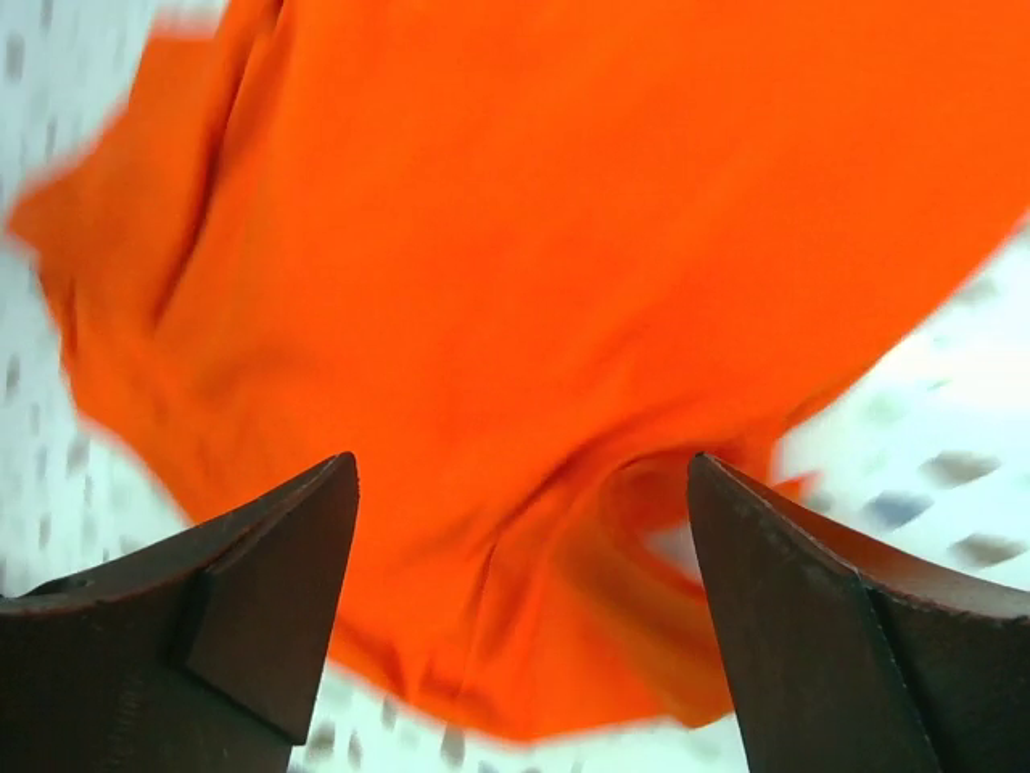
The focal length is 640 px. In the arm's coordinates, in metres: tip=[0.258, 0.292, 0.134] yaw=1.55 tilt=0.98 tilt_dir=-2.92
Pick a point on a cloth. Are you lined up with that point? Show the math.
Cloth: at (531, 253)
Where the gripper would land if lowered straight down: (615, 459)
Offset right in the image ≈ -0.035 m
Offset up in the image ≈ 0.086 m
Image right, in the arm's axes = (cos(yaw), sin(yaw)) = (cos(1.55), sin(1.55)) = (0.021, 1.000)
Image up, in the arm's axes = (-sin(yaw), cos(yaw)) = (-1.000, 0.021)
Move = offset right × image right + offset up × image up = -0.035 × (0.021, 1.000) + 0.086 × (-1.000, 0.021) = (-0.087, -0.033) m
Target = tip + move = (0.258, 0.292) + (-0.087, -0.033) = (0.171, 0.259) m
Distance to move = √((-0.087)² + (-0.033)²) = 0.093 m
Lined up (within 0.02 m)? 0.093 ≥ 0.02, so no
